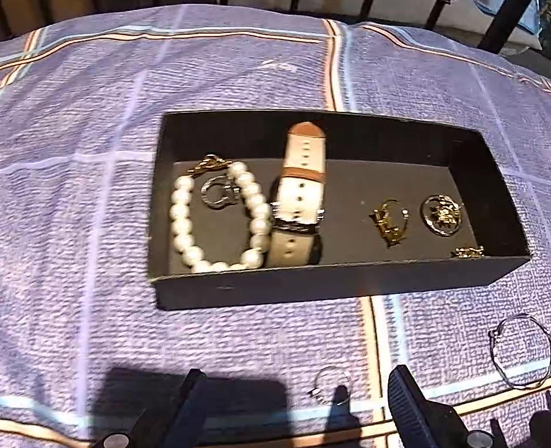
Say how far the surface at (245, 260) is from the surface at (197, 80). (Unit: centimetres) Round it. Digits only.
=> 15
need distance the surface at (508, 212) to the surface at (288, 116)
(Unit: centimetres) Round it. Digits only.
=> 14
In the actual world, the surface at (116, 326) is how far from the surface at (478, 377)? (Unit: centimetres) Round it. Digits only.
=> 20
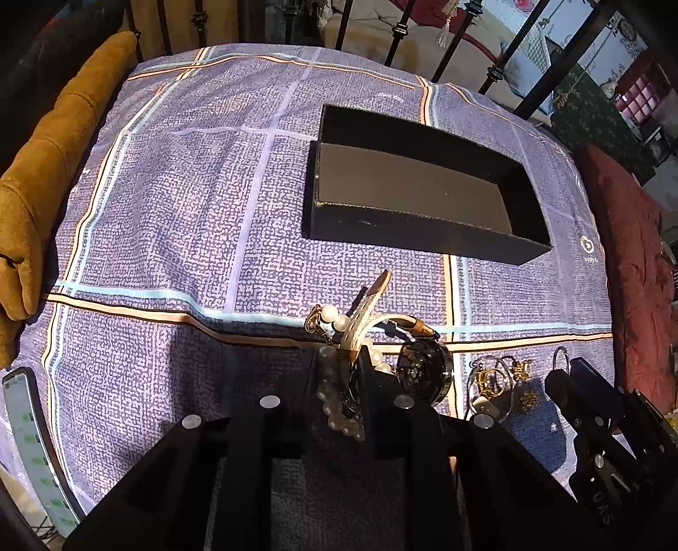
Say how far the surface at (390, 358) is from the surface at (281, 195). (Unit: centimetres) Round it. Digits only.
=> 13
need distance the surface at (248, 395) to the surface at (398, 479)
(Unit: centimetres) Round it. Digits only.
=> 11
In the actual world, the surface at (126, 243) is how far from the surface at (360, 507)? (Unit: centimetres) Round it. Digits only.
=> 23
